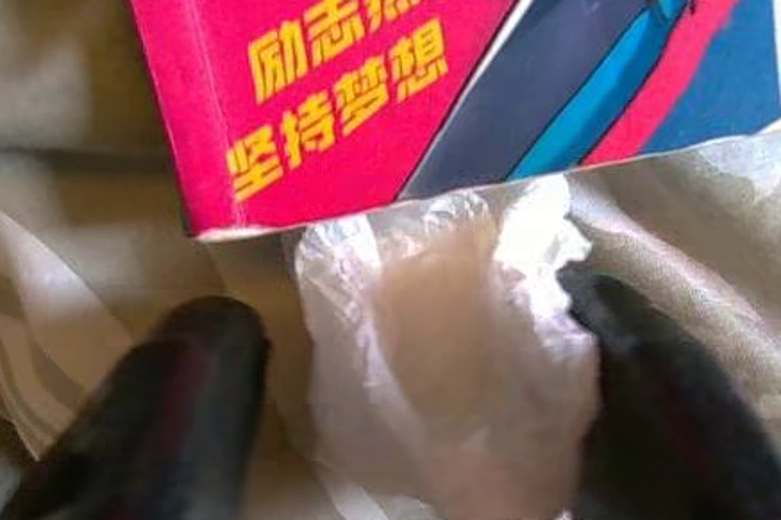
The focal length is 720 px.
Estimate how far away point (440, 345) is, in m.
0.083
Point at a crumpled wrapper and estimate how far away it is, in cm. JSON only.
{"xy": [436, 377], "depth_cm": 8.3}
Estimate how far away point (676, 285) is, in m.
0.102
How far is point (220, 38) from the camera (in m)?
0.070
